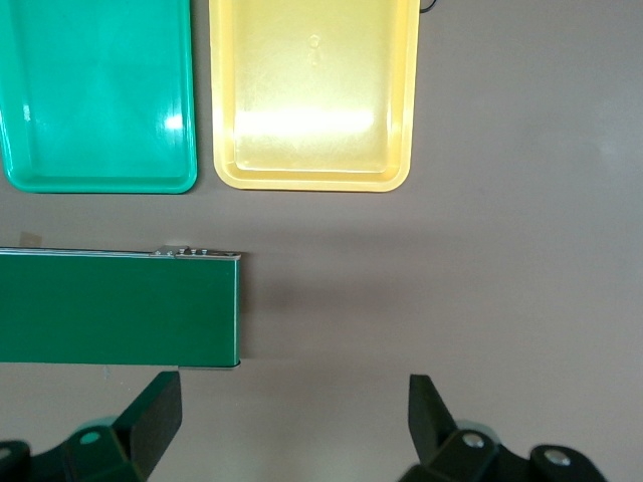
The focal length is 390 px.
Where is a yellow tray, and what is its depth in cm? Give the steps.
Position in the image: (313, 77)
Endpoints: (213, 95), (413, 95)
Span in the image = 413 - 213 = 200 px
True span ≈ 26.3 cm
Distance from the camera = focal length * true span / span in the image = 390 * 26.3 / 200 = 51.3 cm
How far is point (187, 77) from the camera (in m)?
0.506
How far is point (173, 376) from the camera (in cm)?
14.4
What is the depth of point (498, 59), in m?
0.530
